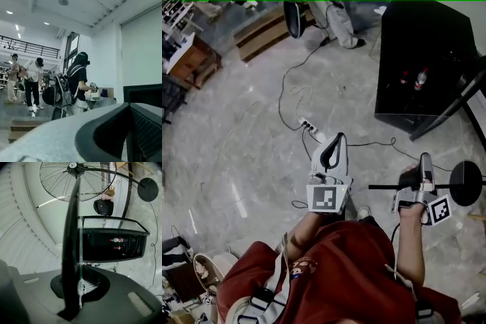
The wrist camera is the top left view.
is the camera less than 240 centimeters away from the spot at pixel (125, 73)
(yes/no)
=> yes
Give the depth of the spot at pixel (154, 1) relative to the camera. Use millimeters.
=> 990 millimeters
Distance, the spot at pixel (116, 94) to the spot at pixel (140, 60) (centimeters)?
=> 87.2 centimeters
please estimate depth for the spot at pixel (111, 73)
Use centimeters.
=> 206.4 centimeters
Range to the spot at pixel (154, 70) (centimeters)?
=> 129.9 centimeters
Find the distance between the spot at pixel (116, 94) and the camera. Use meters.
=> 1.920 meters
